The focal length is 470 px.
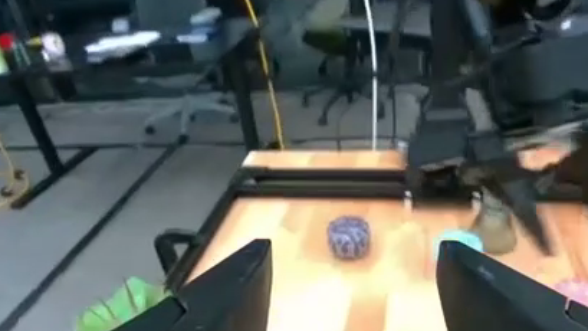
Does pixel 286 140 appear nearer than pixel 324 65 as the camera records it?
Yes

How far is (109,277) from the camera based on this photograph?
2066 millimetres

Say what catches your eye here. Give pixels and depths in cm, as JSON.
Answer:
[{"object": "speckled purple holder", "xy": [348, 235], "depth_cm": 66.9}]

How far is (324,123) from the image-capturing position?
3.179 metres

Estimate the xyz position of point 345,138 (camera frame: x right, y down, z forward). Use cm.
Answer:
(32.8, -16.7, 293.8)

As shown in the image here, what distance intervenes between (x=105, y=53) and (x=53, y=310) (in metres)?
1.228

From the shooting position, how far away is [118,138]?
3.448 metres

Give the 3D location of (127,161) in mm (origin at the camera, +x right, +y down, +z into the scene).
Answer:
(-1092, -22, 3094)

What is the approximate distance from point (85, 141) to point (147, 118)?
47.8 cm

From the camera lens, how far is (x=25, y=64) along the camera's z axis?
2394 mm

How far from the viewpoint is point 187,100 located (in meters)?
3.606

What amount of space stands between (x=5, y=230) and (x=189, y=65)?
4.550ft

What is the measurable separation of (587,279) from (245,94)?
2.112 meters

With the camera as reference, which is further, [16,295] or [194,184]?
[194,184]

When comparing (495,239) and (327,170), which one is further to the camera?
(327,170)

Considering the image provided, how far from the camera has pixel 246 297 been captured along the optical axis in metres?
0.079

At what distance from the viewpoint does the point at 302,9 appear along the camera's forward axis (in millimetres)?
3522

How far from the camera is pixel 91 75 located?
228.6 centimetres
